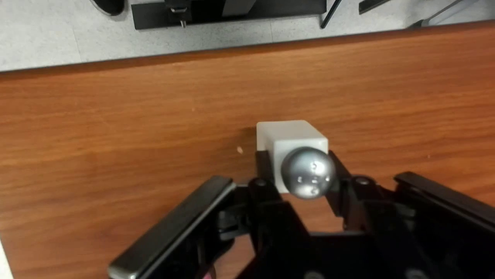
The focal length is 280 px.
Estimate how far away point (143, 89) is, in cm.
20.8
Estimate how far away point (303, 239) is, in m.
0.084
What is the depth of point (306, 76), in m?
0.222
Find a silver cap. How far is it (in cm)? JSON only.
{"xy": [308, 173], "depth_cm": 14.3}
